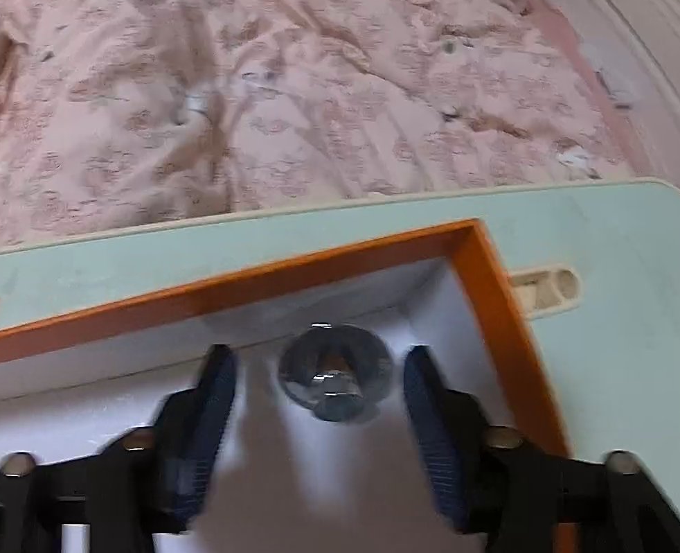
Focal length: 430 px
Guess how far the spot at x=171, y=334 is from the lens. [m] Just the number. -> 0.109
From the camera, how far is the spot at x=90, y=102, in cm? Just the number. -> 26.2
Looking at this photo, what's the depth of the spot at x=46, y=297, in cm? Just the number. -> 14.1
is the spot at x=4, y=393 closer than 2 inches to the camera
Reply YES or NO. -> NO.
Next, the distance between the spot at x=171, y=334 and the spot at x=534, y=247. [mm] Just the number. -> 150
